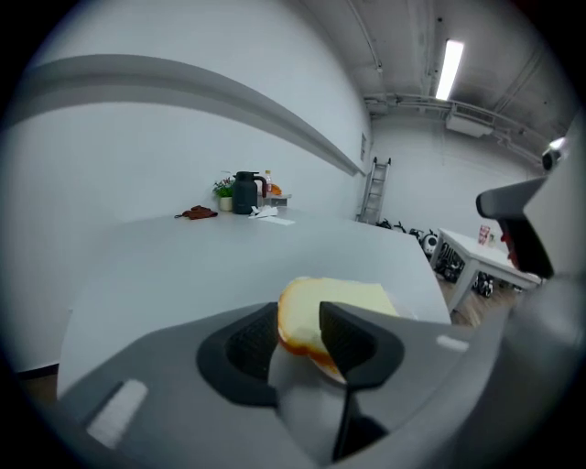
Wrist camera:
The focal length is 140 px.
In this photo, does pixel [285, 136] lie less than 440 millimetres from the point the shot was taken from?
No.
Between pixel [338, 240] and pixel [316, 258], which is at greater depth?
That would be pixel [338, 240].
What's farther from the viewpoint: pixel [266, 130] or pixel [320, 115]?
Pixel [320, 115] is farther.
Find the depth of pixel [245, 210].
The depth is 679 millimetres.
How far is pixel [213, 187] from me, looking through this camera?
I'd estimate 718 millimetres.
